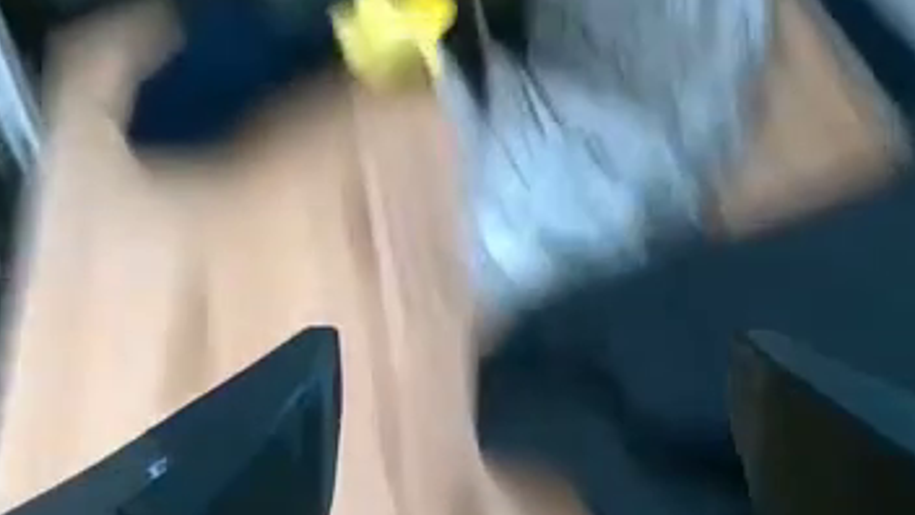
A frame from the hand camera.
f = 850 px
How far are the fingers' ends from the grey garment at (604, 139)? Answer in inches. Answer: 12.9
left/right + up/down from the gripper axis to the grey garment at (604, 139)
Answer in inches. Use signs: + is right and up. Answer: 2.2, -2.2
